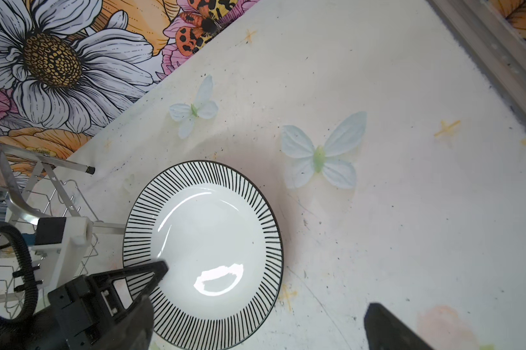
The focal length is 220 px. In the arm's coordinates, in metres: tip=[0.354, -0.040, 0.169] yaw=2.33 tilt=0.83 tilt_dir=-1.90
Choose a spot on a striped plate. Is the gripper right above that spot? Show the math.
Striped plate: at (202, 221)
Spot straight below the gripper: (330, 274)
Offset right in the picture ≈ -0.164 m
Offset up in the picture ≈ 0.059 m
Picture right, in the arm's axes = (cos(yaw), sin(yaw)) = (cos(2.33), sin(2.33)) = (-0.688, 0.725)
Picture up, in the arm's axes = (-sin(yaw), cos(yaw)) = (-0.725, -0.688)
Move = offset right × picture right + offset up × picture up = -0.164 × (-0.688, 0.725) + 0.059 × (-0.725, -0.688) = (0.070, -0.159) m
Goal = tip + move = (0.354, -0.040) + (0.070, -0.159) = (0.424, -0.199) m
Length of the move = √(0.070² + (-0.159)²) = 0.174 m
Lined up (within 0.02 m)? 0.174 ≥ 0.02, so no
